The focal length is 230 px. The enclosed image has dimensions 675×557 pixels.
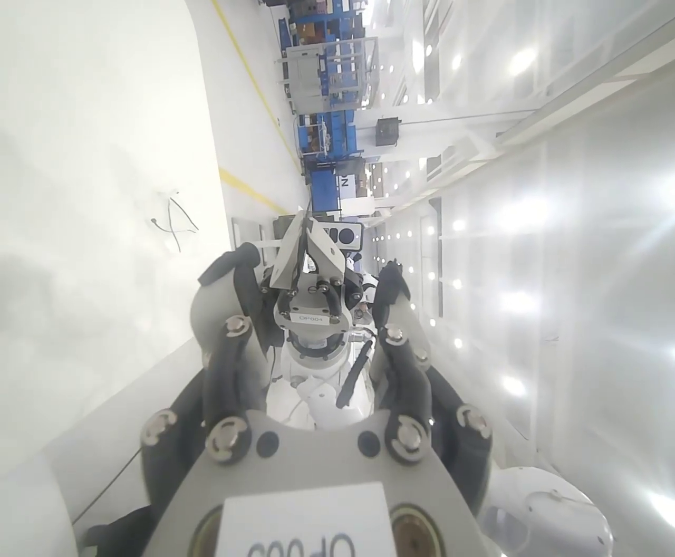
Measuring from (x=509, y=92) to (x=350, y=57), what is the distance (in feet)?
10.029

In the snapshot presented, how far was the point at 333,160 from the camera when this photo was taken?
5.415 m

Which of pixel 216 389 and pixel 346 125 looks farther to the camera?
pixel 346 125

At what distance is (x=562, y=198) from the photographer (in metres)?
3.840

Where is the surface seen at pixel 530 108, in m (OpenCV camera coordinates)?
(3.635, -2.965, 4.146)

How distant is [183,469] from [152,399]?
1.359 meters

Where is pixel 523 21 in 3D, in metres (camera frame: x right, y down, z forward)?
(3.320, -4.250, 3.914)

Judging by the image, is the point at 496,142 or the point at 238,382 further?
the point at 496,142

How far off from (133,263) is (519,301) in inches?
220.32

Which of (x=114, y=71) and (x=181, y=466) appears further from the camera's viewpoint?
(x=114, y=71)

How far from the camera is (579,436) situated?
3.532 m

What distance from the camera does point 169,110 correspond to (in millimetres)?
373

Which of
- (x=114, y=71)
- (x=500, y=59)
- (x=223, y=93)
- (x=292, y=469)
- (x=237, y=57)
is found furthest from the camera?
(x=500, y=59)

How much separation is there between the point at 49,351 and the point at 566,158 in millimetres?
5843

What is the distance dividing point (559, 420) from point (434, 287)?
10.844 feet

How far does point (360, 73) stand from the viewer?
4.758m

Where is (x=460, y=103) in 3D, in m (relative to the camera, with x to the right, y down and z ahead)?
(2.942, -3.752, 5.089)

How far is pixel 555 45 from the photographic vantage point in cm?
369.2

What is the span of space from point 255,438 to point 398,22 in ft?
24.781

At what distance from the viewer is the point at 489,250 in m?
4.893

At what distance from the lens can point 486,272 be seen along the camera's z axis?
493.7 centimetres

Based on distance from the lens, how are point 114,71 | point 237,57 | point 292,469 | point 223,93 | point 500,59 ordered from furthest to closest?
point 500,59, point 237,57, point 223,93, point 114,71, point 292,469

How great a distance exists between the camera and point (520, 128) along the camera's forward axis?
4.269 m
